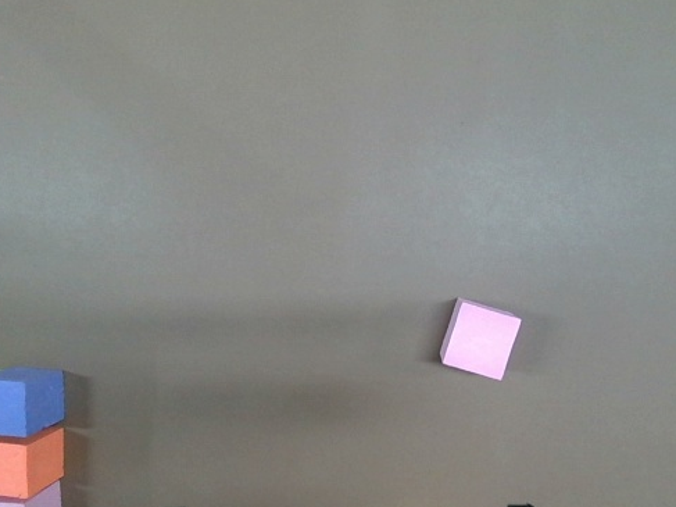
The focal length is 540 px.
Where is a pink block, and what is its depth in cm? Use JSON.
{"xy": [482, 331], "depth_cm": 50.8}
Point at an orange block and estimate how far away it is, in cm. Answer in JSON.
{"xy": [10, 466], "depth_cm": 55.8}
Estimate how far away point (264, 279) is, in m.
0.58
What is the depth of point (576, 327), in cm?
56.1
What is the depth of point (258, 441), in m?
0.60
